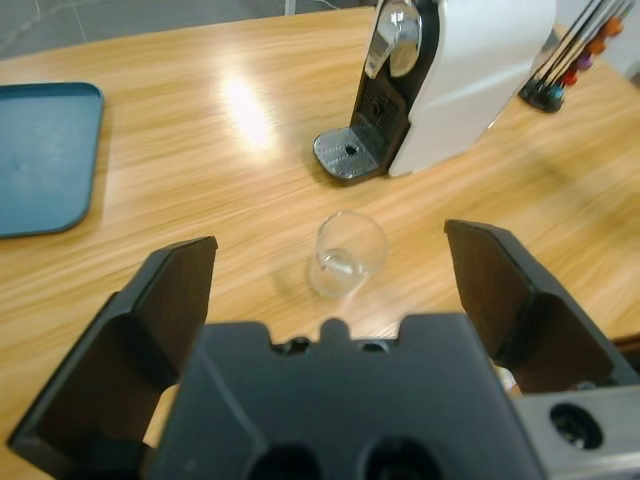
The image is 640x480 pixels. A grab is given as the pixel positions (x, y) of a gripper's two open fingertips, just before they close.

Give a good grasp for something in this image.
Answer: [[311, 232], [385, 272]]

